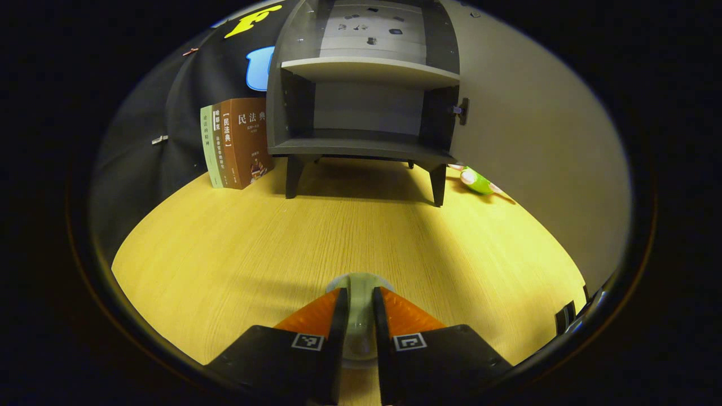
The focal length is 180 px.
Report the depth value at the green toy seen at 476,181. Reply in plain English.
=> It's roughly 42.9cm from the lens.
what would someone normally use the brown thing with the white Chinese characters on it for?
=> Reading
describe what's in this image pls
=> A fisheye view of a gripper holding a pale, translucent greenish object over a light wood-look surface, with a dark open cabinet on short legs, some books and a green item further back.
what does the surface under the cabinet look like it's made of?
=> It looks like light wood or a wood-grain laminate.
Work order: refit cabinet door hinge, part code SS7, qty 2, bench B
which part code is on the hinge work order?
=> The part code is SS7.
